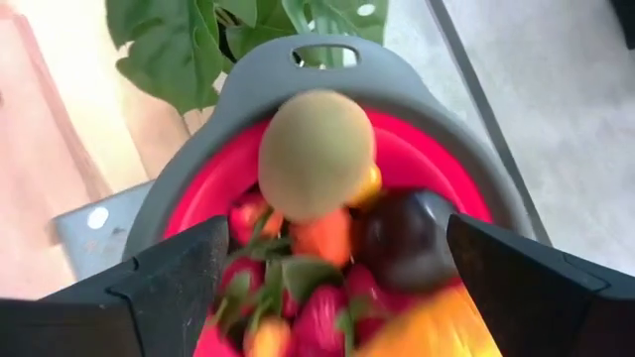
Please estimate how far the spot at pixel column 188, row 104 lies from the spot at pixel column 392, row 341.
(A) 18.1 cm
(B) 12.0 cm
(A) 18.1 cm
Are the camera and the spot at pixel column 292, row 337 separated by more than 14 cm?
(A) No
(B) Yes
(B) Yes
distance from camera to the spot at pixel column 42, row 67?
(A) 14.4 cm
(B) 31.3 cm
(B) 31.3 cm
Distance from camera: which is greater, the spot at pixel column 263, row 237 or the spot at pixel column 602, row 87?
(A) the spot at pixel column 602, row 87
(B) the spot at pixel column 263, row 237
(A) the spot at pixel column 602, row 87
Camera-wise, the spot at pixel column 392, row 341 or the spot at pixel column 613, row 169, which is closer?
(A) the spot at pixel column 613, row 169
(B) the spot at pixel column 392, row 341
(B) the spot at pixel column 392, row 341
